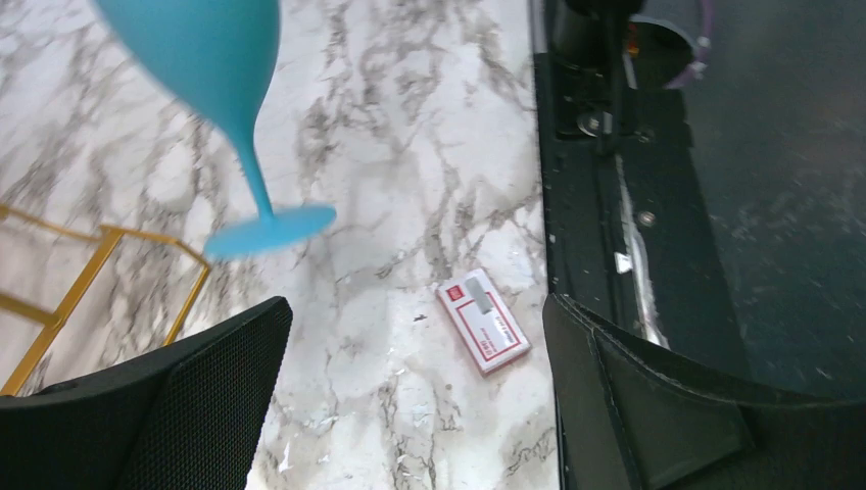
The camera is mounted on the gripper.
Q1. How far does the TCP still need to travel forward to reach the level of the red-and-white pack seen at x=491, y=334? Report lengths in inches. Roughly is fine.
A1. 3

Q2. Exercise: find the lateral displacement from the fingertips to the red-and-white pack seen at x=491, y=334. Report lengths in inches. Roughly is fine.
A2. 2 to the right

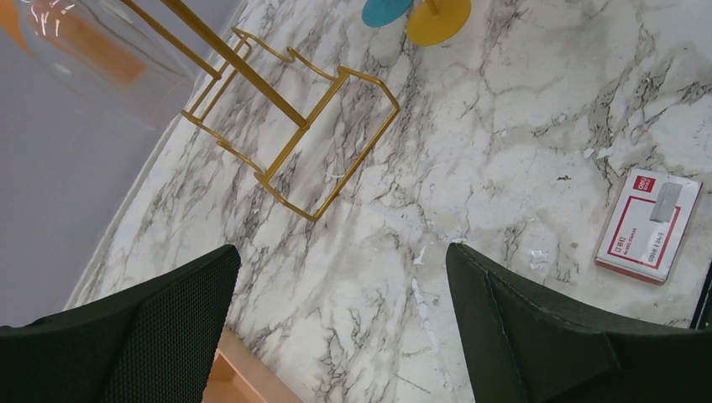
Q3. How far does the TCP still need to travel forward to reach the level of the red-and-white pack seen at x=658, y=195? Report lengths in inches. Roughly is fine.
A3. 3

Q4. Exercise: find the lateral displacement from the fingertips to the red-and-white pack seen at x=658, y=195. Report lengths in inches. Roughly is fine.
A4. 8 to the right

